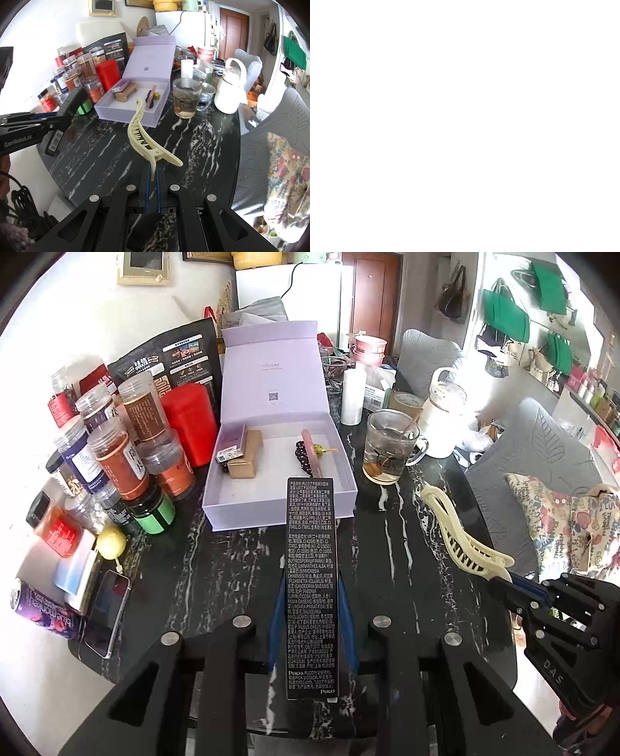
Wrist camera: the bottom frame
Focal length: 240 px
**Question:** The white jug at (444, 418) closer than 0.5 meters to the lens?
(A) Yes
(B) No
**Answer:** A

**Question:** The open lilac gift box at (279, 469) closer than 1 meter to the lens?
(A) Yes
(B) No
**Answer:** A

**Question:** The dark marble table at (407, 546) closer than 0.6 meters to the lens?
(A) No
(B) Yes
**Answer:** B

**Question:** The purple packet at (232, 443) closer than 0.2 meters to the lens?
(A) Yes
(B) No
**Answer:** B

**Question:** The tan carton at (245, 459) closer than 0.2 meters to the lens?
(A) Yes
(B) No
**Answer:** B

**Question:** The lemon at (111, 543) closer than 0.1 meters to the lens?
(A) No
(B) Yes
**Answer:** A

